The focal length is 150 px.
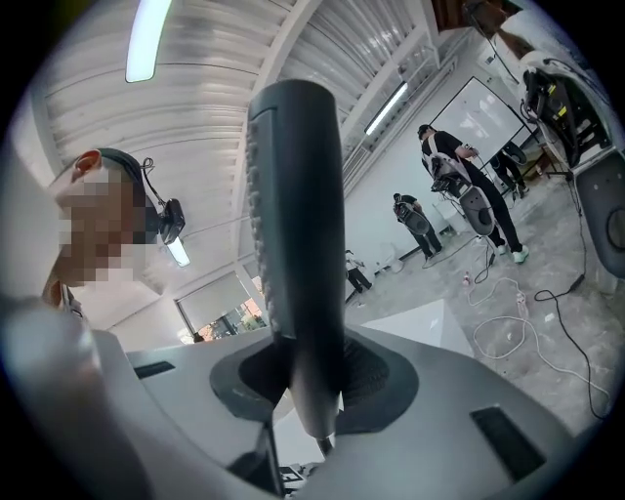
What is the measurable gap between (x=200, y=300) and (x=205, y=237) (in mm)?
1506

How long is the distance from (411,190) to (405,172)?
1.557ft

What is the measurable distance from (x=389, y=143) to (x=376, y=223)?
83.88 inches

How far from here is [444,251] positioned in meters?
2.28

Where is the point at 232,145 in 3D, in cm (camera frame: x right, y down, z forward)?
(-97.9, -127.0, 138.9)

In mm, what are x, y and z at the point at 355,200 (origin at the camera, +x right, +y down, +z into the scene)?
(1199, -1515, 4143)

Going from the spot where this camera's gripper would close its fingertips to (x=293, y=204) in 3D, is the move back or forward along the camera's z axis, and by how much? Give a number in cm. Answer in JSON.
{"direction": "back", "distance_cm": 6.2}

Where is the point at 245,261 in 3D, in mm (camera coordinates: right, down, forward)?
(-1830, 247, 3649)

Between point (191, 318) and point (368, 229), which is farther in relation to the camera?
point (368, 229)

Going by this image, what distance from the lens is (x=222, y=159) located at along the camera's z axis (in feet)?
4.76

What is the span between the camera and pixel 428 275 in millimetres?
2173

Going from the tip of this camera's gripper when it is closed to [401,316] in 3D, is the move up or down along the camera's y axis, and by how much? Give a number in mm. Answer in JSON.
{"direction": "down", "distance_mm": 412}

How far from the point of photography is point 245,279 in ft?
11.28

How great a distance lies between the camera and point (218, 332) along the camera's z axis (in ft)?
8.66

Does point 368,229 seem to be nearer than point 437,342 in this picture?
No

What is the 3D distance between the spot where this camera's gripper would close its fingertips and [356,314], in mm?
3411

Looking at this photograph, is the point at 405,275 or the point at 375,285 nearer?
the point at 405,275

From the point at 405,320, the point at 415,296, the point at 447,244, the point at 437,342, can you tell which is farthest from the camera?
the point at 447,244

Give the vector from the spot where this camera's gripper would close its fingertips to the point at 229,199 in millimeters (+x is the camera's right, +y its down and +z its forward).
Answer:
(-1358, -878, 1958)

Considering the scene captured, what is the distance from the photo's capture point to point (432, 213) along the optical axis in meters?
2.96

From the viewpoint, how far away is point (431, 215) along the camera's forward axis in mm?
2991

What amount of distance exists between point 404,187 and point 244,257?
445.4 centimetres

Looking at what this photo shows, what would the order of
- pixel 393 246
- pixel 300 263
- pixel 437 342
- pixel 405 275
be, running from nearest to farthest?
pixel 300 263
pixel 437 342
pixel 405 275
pixel 393 246

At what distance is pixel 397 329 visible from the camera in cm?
88.1

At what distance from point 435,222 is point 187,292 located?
5.93m

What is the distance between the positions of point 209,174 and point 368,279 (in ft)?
14.72

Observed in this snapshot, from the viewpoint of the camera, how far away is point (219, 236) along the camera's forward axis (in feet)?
8.46
